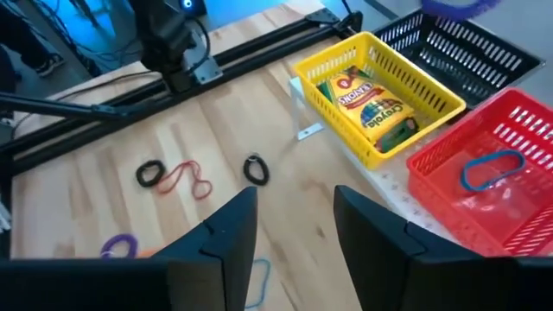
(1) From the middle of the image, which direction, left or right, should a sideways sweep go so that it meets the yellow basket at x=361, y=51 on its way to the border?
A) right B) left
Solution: A)
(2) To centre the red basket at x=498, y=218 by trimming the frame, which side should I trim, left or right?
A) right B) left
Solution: B)
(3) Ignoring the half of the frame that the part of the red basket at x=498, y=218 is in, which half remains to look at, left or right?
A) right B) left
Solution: B)
